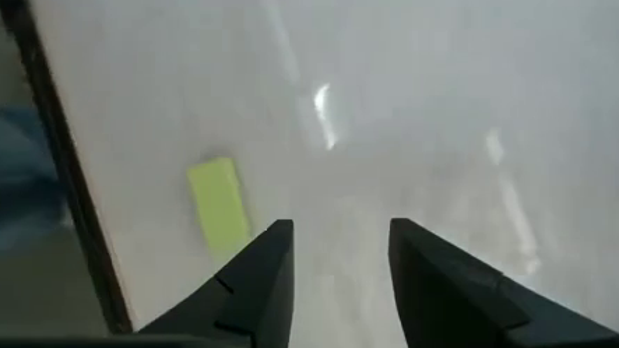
Q: Is it the point at 148,220 or the point at 477,77 that's closer to the camera?
A: the point at 477,77
Q: Which one is closer to the lens, the point at 275,102 or the point at 482,280, in this image?
A: the point at 482,280
Q: the depth at the point at 288,105?
A: 313 millimetres
